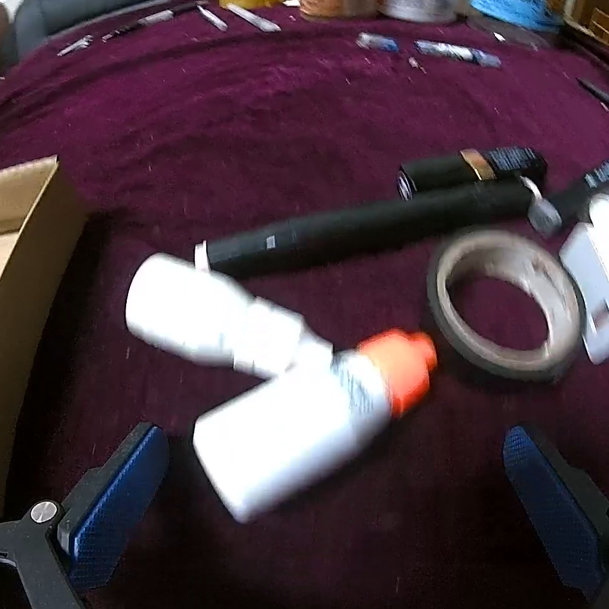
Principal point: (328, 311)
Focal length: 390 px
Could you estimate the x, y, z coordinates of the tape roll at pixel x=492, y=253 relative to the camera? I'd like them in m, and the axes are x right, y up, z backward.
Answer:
(0.057, 0.022, -0.132)
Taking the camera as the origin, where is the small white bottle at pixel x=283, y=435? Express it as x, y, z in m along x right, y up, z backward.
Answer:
(-0.011, -0.028, -0.087)
